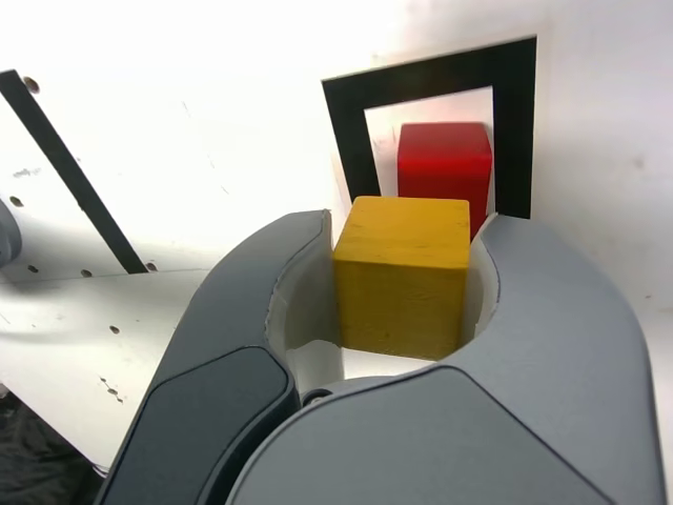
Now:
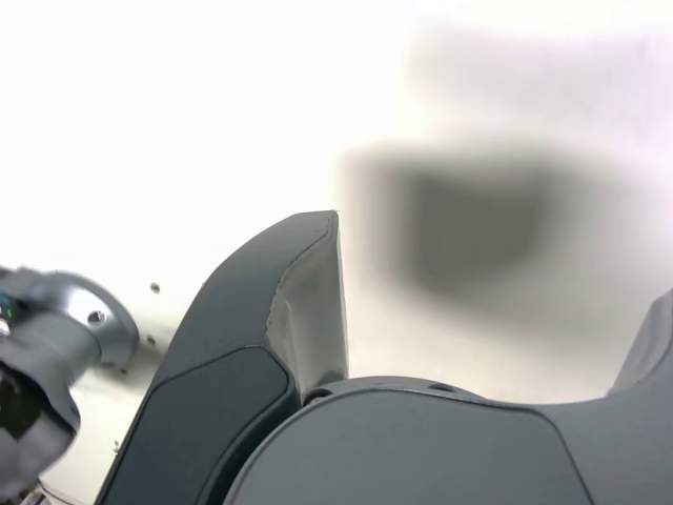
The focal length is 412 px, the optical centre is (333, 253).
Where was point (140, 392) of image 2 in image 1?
[67, 292]
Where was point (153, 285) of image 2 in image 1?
out of view
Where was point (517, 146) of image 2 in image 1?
out of view
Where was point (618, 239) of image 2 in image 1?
out of view
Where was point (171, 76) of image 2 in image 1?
out of view
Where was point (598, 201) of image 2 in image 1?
out of view
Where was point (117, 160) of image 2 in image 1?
out of view
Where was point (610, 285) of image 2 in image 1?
out of view
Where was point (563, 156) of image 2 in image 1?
out of view
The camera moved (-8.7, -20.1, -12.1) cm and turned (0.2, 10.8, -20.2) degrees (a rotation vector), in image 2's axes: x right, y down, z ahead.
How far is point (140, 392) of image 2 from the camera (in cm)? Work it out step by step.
Match in image 1: (67, 292)
Lens distortion: small
With the camera's turn undone = (67, 292) rotated by (-0.2, -10.8, 20.2) degrees = (-55, 175)
Shift in y = 175 - 392 = -217 px
Pixels from centre = 175 - 253 = -78 px
Depth = (focal length * move down - pixels from centre * move ahead) / shift = (412 * (-20.1) - (-78) * (-12.1)) / (-217) = (-8281.2 - 943.8) / (-217) = -9225 / (-217) = 42.5 cm
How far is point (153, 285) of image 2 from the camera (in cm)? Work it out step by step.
Match in image 1: out of view, so can't triangulate
Depth by eye: about 32.8 cm
